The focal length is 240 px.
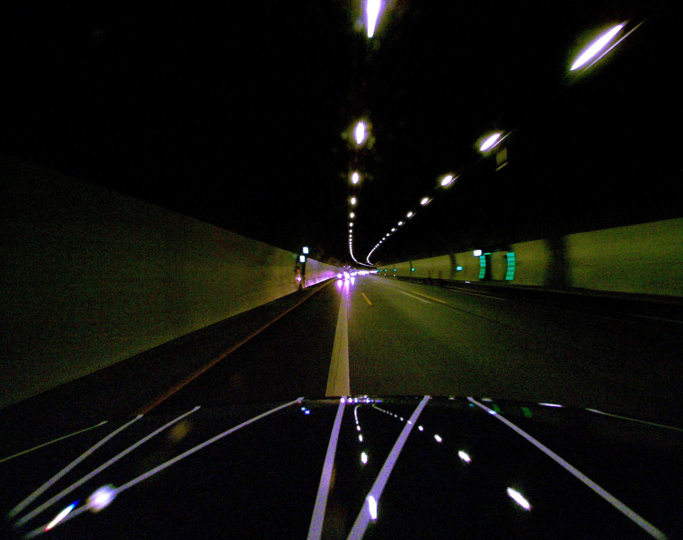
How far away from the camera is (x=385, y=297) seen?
13.6 m

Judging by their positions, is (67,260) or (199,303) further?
(199,303)

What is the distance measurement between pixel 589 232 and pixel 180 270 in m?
18.0

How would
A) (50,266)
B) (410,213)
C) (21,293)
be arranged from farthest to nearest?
(410,213)
(50,266)
(21,293)

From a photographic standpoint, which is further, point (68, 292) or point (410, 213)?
point (410, 213)

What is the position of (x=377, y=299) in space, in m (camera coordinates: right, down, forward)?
(1.95, 1.58, 12.90)

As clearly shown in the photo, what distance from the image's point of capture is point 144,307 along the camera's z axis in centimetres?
518

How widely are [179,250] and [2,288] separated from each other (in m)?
3.26

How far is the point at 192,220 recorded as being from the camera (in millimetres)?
6436

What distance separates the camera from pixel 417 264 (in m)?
44.4

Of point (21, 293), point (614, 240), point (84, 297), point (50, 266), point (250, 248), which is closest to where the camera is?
point (21, 293)

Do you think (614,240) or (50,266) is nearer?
(50,266)

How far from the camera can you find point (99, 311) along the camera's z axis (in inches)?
167

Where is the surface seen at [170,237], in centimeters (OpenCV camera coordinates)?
(-405, -78, 588)

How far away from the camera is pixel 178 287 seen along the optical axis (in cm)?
629

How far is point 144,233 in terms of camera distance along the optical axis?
5.12 metres

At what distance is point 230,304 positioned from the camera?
866 centimetres

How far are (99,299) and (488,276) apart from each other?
2480 centimetres

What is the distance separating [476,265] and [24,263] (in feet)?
88.2

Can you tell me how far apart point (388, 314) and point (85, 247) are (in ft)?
25.6

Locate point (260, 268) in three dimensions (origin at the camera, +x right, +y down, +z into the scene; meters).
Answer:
(-3.98, -0.06, 12.14)

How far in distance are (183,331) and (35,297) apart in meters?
2.98

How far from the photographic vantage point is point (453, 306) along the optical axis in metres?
9.84
